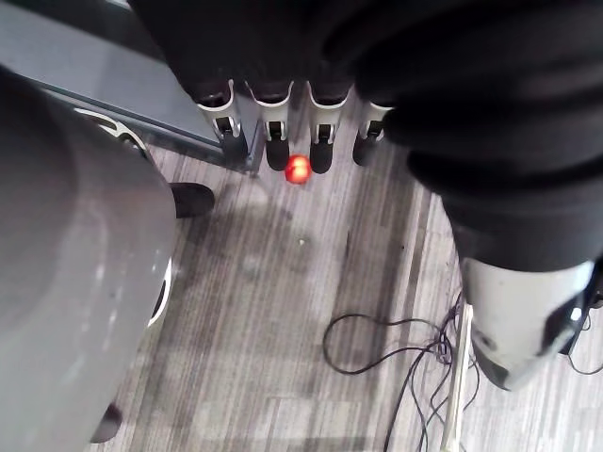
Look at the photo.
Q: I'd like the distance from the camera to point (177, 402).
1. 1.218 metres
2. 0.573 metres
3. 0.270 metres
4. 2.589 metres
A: 2
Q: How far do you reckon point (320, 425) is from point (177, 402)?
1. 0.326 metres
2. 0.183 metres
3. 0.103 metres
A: 1
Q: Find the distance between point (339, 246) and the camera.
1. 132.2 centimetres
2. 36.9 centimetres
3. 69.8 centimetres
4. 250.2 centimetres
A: 3
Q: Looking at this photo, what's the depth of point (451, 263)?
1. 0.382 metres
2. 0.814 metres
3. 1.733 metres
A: 2
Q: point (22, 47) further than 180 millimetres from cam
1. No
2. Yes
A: 2
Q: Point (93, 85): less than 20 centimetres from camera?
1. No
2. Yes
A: 1
